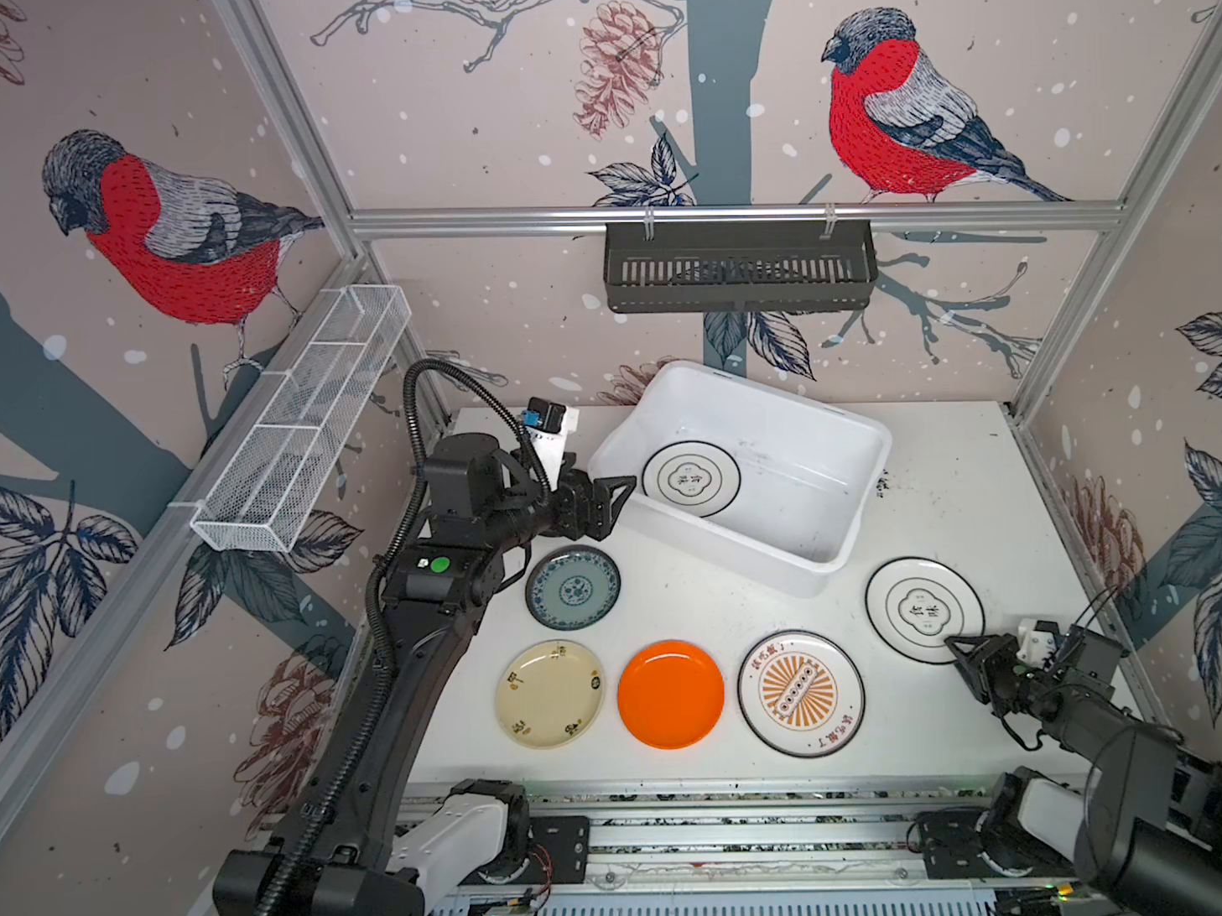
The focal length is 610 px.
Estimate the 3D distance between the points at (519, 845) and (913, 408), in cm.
101.1
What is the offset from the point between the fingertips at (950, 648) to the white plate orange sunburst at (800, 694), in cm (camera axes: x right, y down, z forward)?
-22.8, 5.4, -3.4
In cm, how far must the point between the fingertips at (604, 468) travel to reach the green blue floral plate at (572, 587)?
32.6
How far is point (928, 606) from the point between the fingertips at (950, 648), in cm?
7.4
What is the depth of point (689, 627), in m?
0.942
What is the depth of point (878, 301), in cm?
108.7
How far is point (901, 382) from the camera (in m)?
1.229
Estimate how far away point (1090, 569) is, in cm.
105.6
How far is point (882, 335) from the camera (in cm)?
115.2
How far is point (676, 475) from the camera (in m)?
1.124
